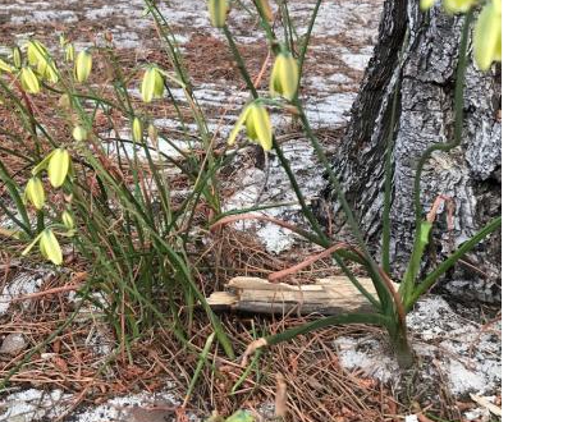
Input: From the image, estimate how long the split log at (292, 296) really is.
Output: Roughly 151 mm.
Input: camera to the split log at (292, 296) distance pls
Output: Looks like 634 mm.
